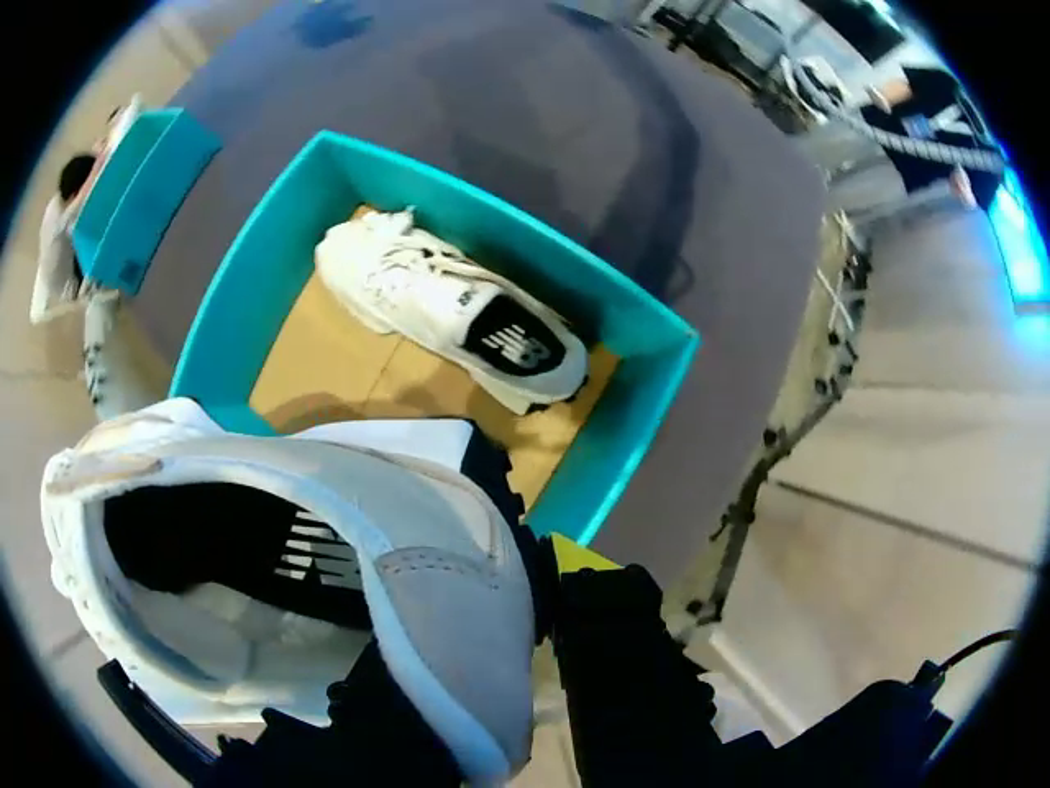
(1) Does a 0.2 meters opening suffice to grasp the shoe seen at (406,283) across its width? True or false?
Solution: true
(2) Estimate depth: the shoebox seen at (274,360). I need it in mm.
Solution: ~328 millimeters
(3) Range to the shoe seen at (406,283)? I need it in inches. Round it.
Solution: ~10 inches
